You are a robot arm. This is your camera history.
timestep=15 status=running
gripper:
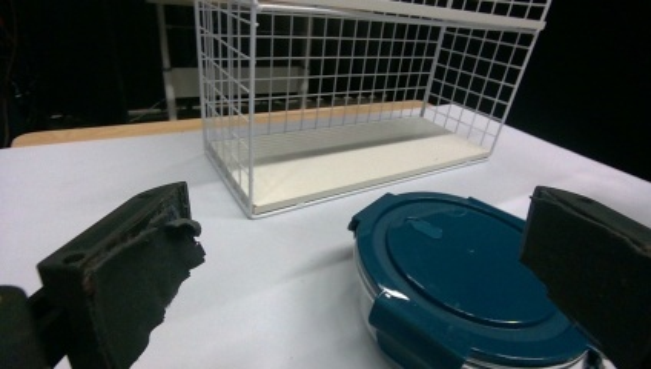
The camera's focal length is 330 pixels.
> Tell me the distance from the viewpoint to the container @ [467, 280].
I'd say 7.8 inches.
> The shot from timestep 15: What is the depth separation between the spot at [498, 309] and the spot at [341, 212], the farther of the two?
The spot at [341, 212] sits 7.0 inches further back.
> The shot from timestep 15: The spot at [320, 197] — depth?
The spot at [320, 197] sits about 14.4 inches away.
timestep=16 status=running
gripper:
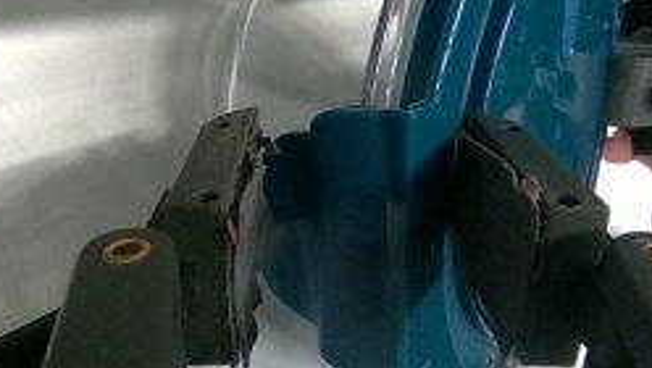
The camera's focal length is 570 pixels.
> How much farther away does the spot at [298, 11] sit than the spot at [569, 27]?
That's about 1.9 inches.
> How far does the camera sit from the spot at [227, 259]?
Its depth is about 3.0 inches.
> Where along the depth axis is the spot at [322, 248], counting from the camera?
I'd say 4.0 inches.
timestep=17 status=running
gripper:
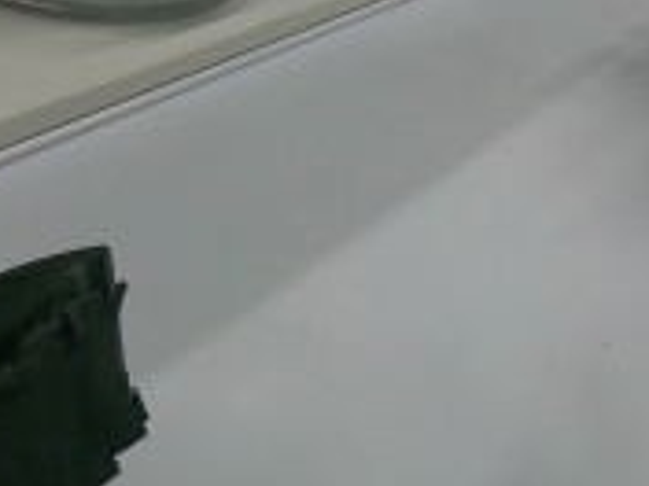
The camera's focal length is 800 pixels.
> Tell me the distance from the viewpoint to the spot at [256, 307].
It's 8.8 inches away.
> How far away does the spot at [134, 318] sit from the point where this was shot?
Maybe 8.5 inches.
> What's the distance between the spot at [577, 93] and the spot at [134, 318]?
8.6 inches or so.
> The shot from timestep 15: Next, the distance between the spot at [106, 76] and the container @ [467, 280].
That's roughly 59.7 inches.
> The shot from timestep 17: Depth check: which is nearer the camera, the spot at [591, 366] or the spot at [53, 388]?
The spot at [53, 388], by the look of it.
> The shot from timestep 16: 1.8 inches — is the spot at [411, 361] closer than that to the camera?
No.
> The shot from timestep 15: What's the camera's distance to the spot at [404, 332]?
6.8 inches from the camera.
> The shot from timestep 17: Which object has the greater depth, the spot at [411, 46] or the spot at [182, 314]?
My answer is the spot at [411, 46].
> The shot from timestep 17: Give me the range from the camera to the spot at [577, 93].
It's about 13.3 inches away.
